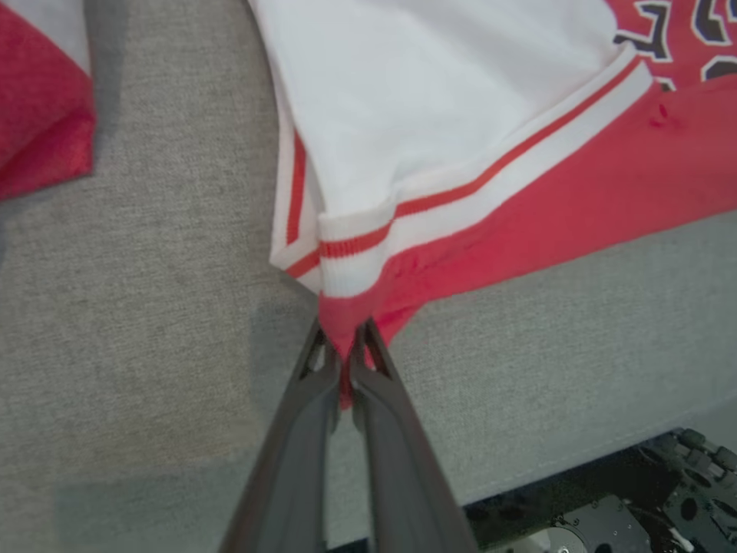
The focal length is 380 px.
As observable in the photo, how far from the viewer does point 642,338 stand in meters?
0.184

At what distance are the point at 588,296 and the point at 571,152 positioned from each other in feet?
0.220

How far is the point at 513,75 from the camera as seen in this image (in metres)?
0.150

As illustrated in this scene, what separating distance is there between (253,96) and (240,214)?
4.2 cm

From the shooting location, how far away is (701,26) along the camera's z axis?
17.3cm

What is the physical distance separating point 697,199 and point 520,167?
101 millimetres

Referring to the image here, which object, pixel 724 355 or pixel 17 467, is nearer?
pixel 17 467

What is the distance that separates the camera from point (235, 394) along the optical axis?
12.9cm

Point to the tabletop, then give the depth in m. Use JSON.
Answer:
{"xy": [92, 399], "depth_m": 0.115}

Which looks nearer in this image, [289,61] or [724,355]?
[289,61]

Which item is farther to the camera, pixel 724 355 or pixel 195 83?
pixel 724 355

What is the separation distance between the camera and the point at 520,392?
168mm

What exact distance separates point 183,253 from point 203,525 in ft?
0.333

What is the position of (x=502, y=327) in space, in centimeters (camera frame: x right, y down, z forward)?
(5.8, 2.3, 16.5)

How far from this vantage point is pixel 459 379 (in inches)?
6.19

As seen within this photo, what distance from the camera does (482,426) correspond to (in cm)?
16.1

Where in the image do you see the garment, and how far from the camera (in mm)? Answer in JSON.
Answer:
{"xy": [631, 192], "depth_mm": 171}

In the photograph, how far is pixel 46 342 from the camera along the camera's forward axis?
0.110 m

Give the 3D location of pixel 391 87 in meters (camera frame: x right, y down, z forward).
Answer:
(0.008, -0.068, 0.137)
